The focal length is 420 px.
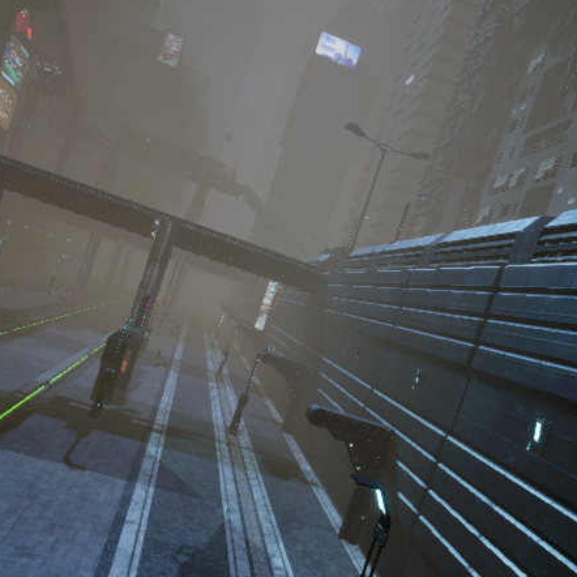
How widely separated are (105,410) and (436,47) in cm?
7188

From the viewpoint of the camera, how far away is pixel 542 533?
10.1 m

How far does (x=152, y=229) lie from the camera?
31267mm

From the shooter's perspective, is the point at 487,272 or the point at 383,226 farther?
the point at 383,226

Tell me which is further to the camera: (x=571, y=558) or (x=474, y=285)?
(x=474, y=285)

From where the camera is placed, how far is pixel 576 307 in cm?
1150

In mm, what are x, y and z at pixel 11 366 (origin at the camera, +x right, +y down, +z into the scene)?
(-18310, 5151, 25832)

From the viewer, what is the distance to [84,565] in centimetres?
1046

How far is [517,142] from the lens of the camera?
1611 inches

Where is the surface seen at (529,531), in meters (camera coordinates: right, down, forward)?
(5.82, 5.97, 10.47)

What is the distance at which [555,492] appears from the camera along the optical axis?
410 inches

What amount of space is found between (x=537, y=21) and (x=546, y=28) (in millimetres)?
1123

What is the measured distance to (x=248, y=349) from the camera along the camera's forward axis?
57.0 m

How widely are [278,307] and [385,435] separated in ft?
102

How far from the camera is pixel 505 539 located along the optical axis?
35.7 ft

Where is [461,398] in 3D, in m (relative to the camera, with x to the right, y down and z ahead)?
(5.79, 3.79, 14.56)

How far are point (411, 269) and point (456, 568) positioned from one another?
40.9 feet

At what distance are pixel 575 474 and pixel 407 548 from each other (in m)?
6.76

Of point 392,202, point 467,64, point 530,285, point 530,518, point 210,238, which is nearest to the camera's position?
point 530,518

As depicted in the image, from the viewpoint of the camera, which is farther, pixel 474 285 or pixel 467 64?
pixel 467 64

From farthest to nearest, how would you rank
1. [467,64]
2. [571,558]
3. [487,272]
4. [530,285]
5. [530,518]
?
[467,64] → [487,272] → [530,285] → [530,518] → [571,558]

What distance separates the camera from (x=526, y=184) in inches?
1483

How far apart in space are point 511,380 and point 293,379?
57.3ft
